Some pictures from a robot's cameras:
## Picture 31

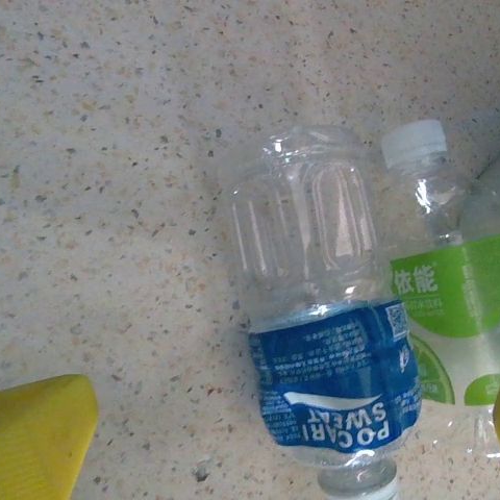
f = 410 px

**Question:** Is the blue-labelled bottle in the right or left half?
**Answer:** right

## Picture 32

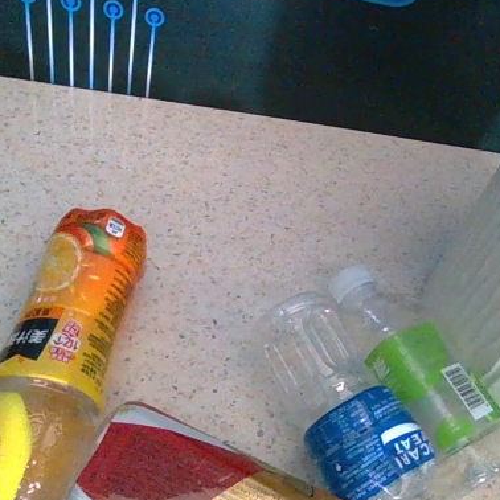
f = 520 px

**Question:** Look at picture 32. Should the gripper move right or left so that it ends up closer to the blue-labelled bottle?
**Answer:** right

